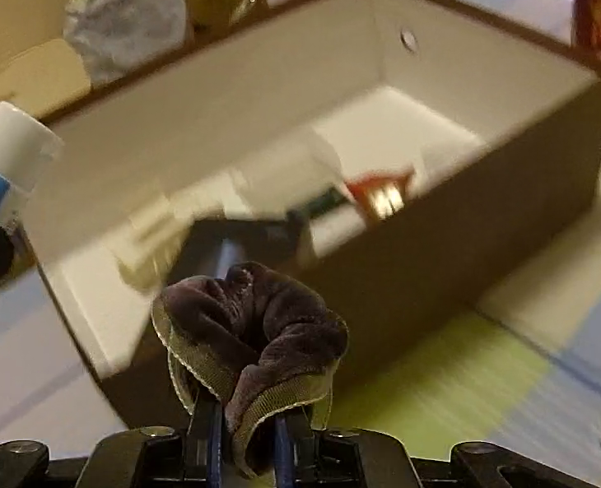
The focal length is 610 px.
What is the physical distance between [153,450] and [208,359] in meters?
0.04

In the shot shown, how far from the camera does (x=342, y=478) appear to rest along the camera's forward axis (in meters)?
0.09

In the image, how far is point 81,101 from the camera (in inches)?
16.22

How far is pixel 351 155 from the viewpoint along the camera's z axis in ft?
1.64

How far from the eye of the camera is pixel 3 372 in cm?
38.7

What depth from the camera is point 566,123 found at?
0.32 metres

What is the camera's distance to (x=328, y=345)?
0.440 feet

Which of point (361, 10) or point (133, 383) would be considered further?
point (361, 10)

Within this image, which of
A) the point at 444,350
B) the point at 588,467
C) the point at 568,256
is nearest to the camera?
the point at 588,467

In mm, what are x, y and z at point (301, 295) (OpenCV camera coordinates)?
(0, 12, 144)

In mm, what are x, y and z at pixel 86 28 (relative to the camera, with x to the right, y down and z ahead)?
(-415, -431, 1113)

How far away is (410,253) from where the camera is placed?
0.30 m

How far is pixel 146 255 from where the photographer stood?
16.45 inches

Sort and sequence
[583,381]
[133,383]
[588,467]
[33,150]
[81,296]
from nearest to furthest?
1. [33,150]
2. [133,383]
3. [588,467]
4. [583,381]
5. [81,296]

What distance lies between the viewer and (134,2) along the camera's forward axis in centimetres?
113.3

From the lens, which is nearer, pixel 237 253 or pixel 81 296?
pixel 237 253

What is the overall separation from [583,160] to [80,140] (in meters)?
0.35

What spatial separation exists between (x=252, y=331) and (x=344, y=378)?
0.668ft

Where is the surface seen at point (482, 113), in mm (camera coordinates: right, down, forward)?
(147, -104, 471)

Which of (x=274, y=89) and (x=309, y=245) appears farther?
(x=274, y=89)

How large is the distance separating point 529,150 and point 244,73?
0.819ft

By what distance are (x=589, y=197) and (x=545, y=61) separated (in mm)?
99

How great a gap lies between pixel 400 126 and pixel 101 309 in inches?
11.31
